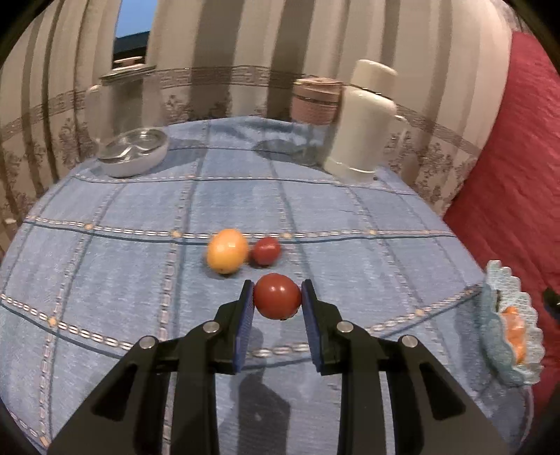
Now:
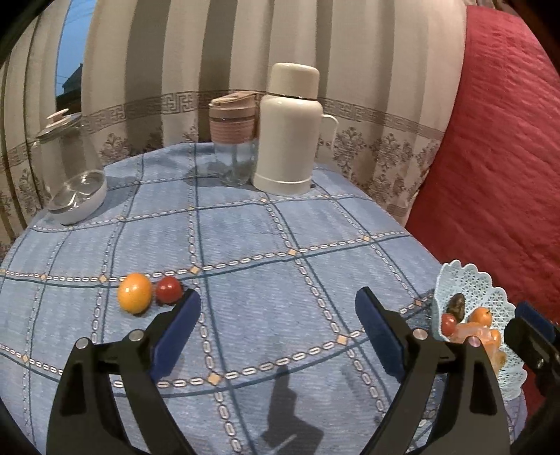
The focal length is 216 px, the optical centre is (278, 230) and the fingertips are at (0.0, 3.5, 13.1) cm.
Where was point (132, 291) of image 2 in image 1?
[228, 249]
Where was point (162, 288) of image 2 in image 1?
[262, 249]
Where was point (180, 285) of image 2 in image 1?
[279, 248]
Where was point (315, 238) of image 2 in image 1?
[389, 224]
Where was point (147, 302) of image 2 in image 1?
[241, 262]
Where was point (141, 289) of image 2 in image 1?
[237, 247]
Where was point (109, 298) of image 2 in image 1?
[185, 255]
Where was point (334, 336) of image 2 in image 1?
[414, 309]
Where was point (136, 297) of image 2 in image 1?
[231, 256]
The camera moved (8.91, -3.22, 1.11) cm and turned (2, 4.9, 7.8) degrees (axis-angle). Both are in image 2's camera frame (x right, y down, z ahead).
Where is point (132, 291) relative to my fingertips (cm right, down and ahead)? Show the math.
In image 1: (228, 249)
Lens distortion: too large to triangulate
Depth ~ 17.0 cm
Right of the camera ~ -14.2 cm
Down from the camera ~ 5.9 cm
From the fingertips = (right, down, depth) - fingertips = (-14.2, 5.9, 17.0) - (0.0, 3.5, 13.1) = (-14.2, 2.4, 3.9) cm
Is that point where the fingertips would close? no
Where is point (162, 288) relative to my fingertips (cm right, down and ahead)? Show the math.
In image 1: (262, 249)
Lens distortion: too large to triangulate
Depth ~ 18.9 cm
Right of the camera ~ -11.6 cm
Down from the camera ~ 5.8 cm
From the fingertips = (right, down, depth) - fingertips = (-11.6, 5.8, 18.9) - (0.0, 3.5, 13.1) = (-11.6, 2.3, 5.8) cm
Is that point where the fingertips would close? no
